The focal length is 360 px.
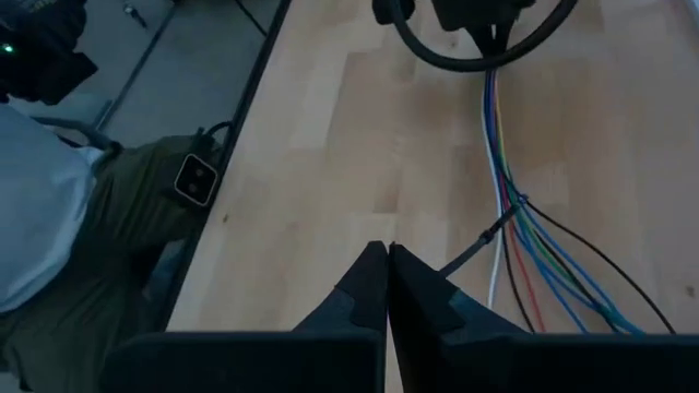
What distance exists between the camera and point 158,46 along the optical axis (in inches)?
87.12

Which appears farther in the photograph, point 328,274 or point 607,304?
point 328,274

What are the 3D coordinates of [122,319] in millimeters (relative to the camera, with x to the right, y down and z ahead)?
(-480, 257, 744)

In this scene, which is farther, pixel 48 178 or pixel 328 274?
pixel 48 178

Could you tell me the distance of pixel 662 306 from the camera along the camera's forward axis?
8.41 inches

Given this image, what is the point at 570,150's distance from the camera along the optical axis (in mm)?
278

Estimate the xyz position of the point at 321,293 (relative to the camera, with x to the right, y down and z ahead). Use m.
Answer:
(-0.024, 0.078, 0.292)

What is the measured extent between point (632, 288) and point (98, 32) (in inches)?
135.35

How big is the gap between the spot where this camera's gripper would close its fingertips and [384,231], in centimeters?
19.1

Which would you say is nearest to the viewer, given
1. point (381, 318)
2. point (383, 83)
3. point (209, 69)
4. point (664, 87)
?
point (381, 318)

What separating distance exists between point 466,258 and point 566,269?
0.214 ft

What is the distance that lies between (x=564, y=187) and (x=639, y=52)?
0.14 m

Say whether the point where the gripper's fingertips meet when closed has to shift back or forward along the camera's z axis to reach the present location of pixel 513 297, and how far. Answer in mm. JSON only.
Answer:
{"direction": "forward", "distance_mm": 135}

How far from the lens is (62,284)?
2.307ft

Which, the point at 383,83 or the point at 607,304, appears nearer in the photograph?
the point at 607,304

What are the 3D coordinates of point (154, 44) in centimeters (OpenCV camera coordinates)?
(-125.1, -98.0, 225.3)

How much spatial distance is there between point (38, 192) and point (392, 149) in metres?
0.72

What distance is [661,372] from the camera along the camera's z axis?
3.6 centimetres

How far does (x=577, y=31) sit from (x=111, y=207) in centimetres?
88.1

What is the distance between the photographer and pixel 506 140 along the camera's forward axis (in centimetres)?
30.1

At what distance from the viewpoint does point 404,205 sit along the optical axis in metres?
0.30

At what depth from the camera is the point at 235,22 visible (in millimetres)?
2034

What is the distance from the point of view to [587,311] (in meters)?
0.23

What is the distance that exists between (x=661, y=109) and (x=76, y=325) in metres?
0.93

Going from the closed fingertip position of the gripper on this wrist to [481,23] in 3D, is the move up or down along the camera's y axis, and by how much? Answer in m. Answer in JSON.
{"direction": "up", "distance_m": 0.139}

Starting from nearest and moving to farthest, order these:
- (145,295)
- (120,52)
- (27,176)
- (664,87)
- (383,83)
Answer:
(664,87)
(383,83)
(27,176)
(145,295)
(120,52)

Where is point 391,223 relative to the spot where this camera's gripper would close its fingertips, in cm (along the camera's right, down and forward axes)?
(2.4, 0.3, 19.2)
